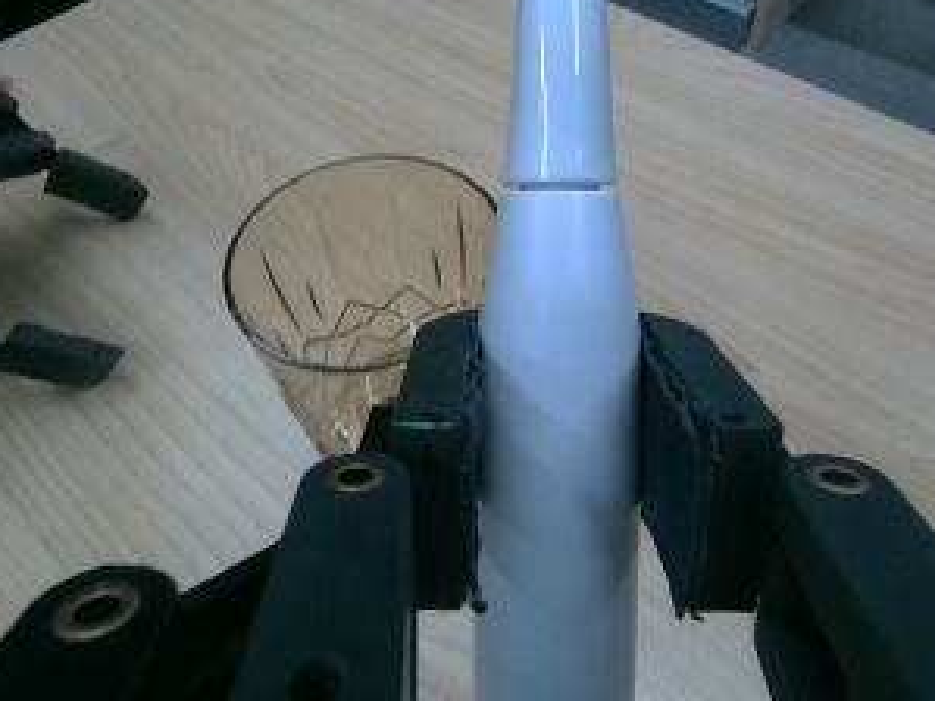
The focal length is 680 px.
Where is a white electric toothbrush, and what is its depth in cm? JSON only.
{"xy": [558, 317], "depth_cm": 8.9}
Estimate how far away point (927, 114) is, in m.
1.227
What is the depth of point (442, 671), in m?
0.213
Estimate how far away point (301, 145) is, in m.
0.359
